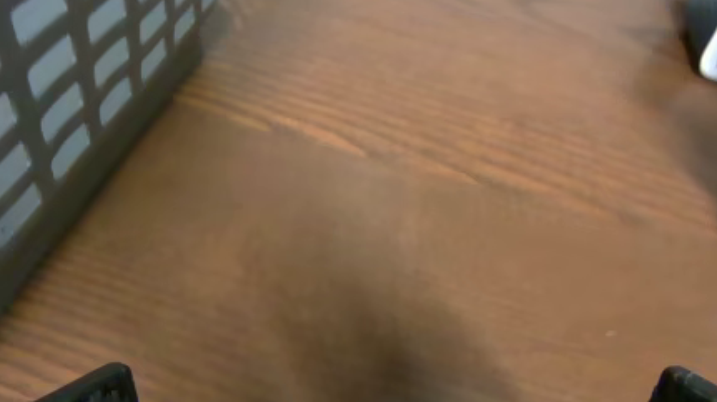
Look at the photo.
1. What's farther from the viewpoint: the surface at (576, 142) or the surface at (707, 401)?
The surface at (576, 142).
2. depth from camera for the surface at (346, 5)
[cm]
Roughly 43.0 cm.
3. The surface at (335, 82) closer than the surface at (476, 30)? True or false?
True.
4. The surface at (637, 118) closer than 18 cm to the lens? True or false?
False.
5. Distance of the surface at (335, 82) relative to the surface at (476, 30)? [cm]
Roughly 14.4 cm.
